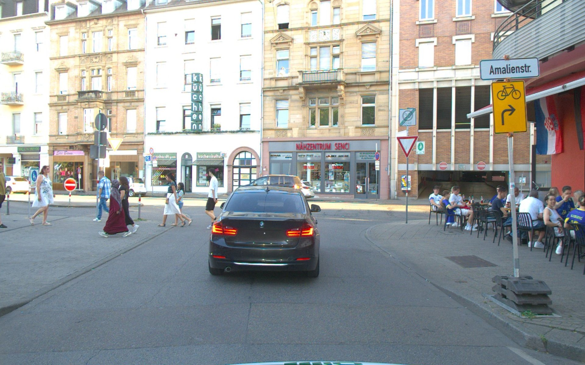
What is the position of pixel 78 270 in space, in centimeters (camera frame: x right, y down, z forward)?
(-380, 151, 854)

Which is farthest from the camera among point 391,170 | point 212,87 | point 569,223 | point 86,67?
point 86,67

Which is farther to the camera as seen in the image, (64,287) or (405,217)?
(405,217)

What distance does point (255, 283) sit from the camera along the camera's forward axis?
7104mm

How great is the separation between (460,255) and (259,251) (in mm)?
5159

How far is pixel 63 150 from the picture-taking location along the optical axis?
159ft

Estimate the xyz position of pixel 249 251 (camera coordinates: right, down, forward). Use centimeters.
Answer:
(-69, 97, 702)

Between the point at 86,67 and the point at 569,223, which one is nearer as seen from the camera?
the point at 569,223

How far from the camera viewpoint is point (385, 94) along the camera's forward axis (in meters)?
37.7

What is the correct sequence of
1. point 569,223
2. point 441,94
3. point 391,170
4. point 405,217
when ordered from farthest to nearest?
point 441,94
point 391,170
point 405,217
point 569,223

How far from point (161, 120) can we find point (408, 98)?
22146 millimetres

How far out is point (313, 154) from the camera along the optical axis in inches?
1569

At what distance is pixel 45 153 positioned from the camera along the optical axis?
49434 mm

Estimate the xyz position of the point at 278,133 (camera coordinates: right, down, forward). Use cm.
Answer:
(-153, -363, 4072)

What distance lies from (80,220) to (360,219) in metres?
10.2

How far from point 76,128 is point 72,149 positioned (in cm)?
201

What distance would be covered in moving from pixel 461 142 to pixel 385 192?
654 centimetres

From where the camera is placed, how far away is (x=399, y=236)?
536 inches

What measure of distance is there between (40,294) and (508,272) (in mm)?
7314

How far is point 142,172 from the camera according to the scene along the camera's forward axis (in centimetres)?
4525

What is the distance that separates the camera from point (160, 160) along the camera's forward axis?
4449cm

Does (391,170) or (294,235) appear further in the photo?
(391,170)

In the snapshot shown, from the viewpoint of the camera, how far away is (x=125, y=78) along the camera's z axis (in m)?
46.1
